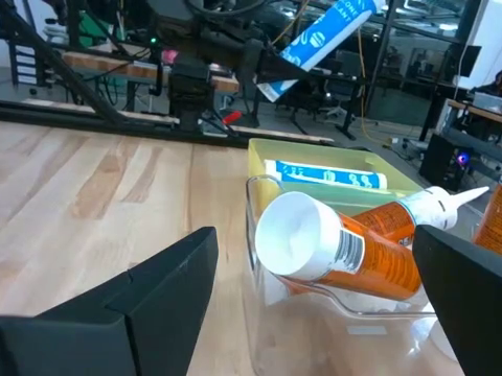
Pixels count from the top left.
Is the orange label at (387,278) positioned less than 6 cm from the arm's fingertips?
Answer: No
